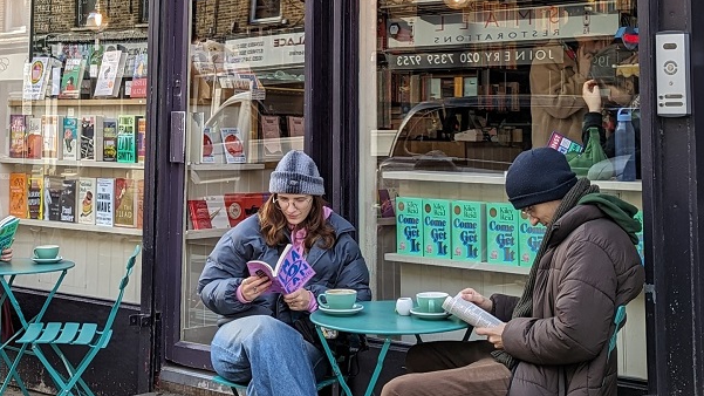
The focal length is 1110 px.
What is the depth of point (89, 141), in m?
6.87
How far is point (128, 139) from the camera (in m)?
6.61
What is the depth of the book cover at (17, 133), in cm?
731.2
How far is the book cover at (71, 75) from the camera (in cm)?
700.4
